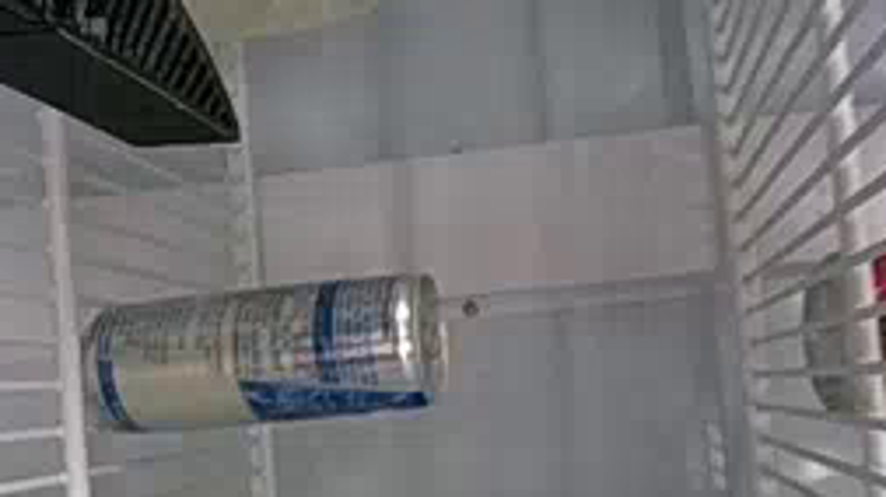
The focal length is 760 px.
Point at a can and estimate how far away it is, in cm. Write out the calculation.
Position in the image: (320, 351)
Edge pixels: (258, 292), (270, 421)
Size in pixels = √((270 - 258)² + (421 - 292)²) = 130 px
Real size ≈ 4.8 cm
Distance = focal length · real size / size in pixels = 760 · 4.8 / 130 = 28.1 cm
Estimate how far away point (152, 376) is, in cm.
28.0
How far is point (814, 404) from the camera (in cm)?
42.3
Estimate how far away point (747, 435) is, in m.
0.400
